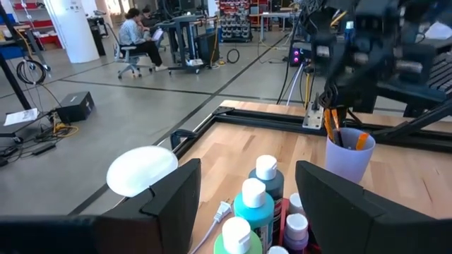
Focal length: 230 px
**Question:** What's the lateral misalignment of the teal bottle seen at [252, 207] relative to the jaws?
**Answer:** 0.7in right, roughly.

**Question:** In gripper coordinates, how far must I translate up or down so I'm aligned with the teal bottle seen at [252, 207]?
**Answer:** Shift 4.7in down.

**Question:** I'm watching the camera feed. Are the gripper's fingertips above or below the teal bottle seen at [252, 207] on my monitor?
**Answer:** In the 2D image, the gripper's fingertips are above the teal bottle seen at [252, 207].

